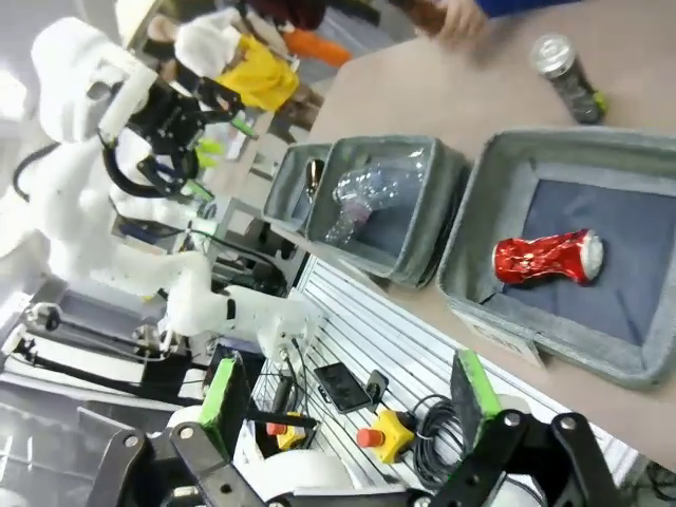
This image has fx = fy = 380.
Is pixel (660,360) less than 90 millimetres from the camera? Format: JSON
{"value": false}

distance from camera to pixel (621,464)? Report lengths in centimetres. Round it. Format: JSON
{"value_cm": 31}

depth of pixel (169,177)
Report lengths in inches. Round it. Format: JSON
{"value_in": 17}

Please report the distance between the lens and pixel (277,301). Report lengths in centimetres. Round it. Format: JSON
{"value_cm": 106}

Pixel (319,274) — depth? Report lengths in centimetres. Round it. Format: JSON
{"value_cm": 113}

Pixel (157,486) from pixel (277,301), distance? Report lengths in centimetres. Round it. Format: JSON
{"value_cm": 98}

